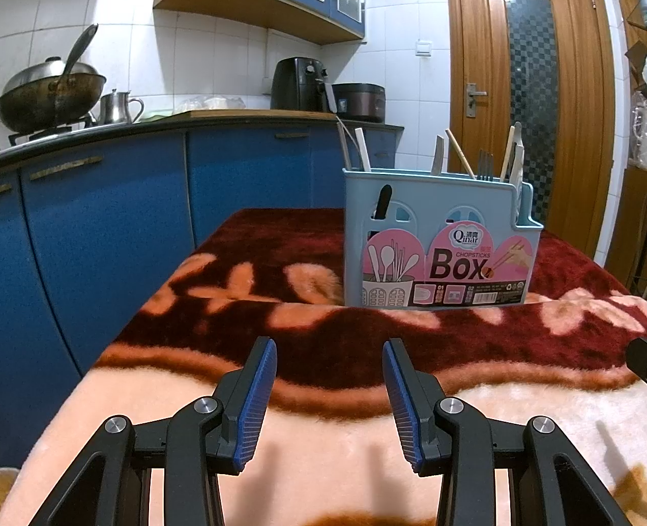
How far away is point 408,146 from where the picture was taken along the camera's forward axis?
1.554 metres

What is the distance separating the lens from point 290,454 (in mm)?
135

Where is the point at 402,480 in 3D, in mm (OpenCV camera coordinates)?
(36, 102, 118)

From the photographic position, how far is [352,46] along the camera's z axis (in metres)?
1.484

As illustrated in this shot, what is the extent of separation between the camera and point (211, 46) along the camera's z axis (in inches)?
40.87

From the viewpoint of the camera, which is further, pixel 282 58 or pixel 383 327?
pixel 282 58

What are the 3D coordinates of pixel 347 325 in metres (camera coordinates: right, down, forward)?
(0.018, 0.047, 0.235)

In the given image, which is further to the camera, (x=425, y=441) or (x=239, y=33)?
(x=239, y=33)

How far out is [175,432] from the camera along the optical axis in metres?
0.065

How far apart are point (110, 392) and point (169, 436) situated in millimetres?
145

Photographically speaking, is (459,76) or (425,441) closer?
(425,441)

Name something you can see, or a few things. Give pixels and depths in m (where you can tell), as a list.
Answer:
- light blue utensil box (441, 241): 0.238 m
- wok (50, 94)

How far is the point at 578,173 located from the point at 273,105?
1.460 meters

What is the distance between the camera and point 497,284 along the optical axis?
0.254m

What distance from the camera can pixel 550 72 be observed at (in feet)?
3.247

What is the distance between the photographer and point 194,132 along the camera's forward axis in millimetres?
628

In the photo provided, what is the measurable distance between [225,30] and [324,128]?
0.710 metres

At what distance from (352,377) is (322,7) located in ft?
4.960
